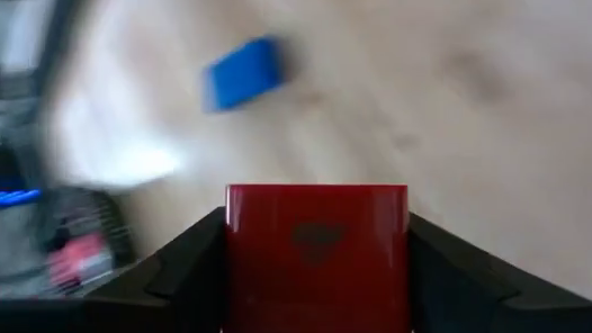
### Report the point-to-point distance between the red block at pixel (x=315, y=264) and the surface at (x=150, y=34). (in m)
0.332 meters

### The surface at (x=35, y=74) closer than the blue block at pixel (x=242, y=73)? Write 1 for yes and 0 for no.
0

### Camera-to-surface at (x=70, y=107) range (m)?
0.465 meters

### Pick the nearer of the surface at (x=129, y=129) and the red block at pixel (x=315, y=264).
The red block at pixel (x=315, y=264)

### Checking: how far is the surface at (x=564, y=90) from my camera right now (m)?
0.153 meters

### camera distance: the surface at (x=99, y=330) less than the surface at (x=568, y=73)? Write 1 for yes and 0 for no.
1

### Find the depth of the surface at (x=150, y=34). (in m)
0.342 meters

